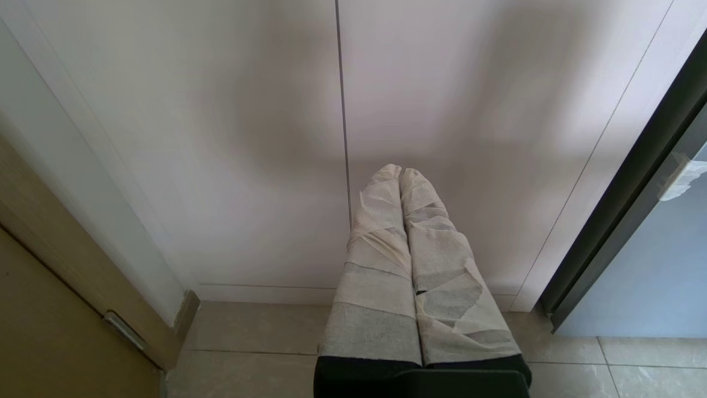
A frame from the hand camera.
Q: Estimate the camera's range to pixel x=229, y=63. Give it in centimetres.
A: 63.6
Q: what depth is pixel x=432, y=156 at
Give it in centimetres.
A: 75.7
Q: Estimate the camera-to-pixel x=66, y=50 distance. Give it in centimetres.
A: 62.1
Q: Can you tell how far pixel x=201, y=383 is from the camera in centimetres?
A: 107.4
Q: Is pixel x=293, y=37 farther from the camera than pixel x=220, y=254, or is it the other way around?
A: pixel x=220, y=254
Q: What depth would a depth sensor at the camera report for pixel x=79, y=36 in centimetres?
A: 60.6
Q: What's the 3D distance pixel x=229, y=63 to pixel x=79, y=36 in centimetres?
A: 22.0
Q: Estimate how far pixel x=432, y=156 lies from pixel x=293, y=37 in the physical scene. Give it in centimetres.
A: 33.2
